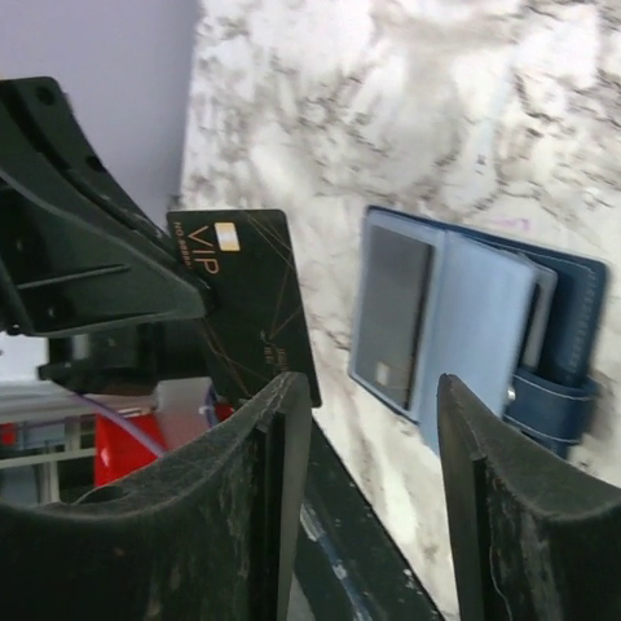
### If a push sent the black VIP credit card at [233, 242] sliding toward the wallet, which direction would it head from the camera's viewpoint, left or right?
right

### With the camera held level facing south, which way from centre lies the wallet, west or east?
west

### If the black VIP credit card at [233, 242] were removed, would the number of items to the right of the gripper, from the camera's view, go down?
no

